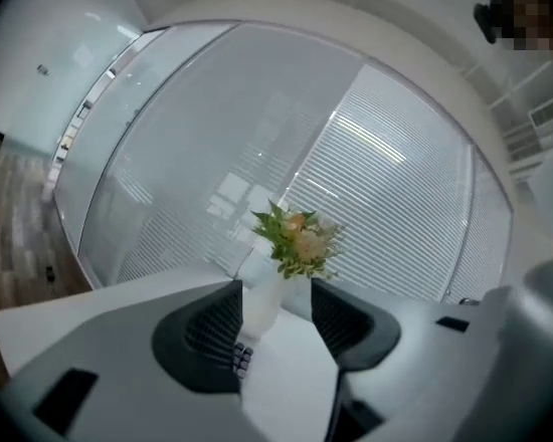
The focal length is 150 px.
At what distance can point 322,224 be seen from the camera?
31.0 cm

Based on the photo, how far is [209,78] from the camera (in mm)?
559

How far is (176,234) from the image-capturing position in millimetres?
557

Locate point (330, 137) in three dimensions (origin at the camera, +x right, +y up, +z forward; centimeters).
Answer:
(22.9, 35.5, 56.5)

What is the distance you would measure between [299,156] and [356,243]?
0.421m

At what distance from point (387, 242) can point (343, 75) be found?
2.876 ft

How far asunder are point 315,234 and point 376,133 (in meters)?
0.651

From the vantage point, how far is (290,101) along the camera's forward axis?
56.3 cm

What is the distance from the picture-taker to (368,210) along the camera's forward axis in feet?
1.853

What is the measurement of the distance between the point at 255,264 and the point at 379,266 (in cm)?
51.3

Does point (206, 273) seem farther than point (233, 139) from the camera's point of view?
No

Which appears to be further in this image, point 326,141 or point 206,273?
point 326,141

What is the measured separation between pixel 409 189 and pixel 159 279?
38.63 inches

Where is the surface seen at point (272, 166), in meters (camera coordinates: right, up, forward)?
(-0.014, 0.214, 0.565)

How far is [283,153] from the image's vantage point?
22.25 inches

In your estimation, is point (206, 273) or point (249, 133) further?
point (249, 133)

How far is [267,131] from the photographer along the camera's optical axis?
0.564 m

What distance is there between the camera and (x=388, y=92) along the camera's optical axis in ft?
1.826

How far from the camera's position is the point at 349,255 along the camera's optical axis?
56.5 cm

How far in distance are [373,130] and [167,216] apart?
1.000 metres

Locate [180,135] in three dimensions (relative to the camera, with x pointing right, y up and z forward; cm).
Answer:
(-44.1, 38.5, 55.9)
